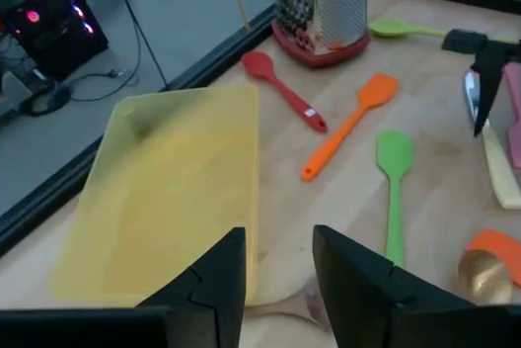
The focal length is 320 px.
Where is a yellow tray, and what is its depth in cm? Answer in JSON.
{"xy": [166, 188], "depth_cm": 41.0}
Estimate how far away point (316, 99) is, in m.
0.451
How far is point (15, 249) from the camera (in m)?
0.399
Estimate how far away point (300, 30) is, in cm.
45.2
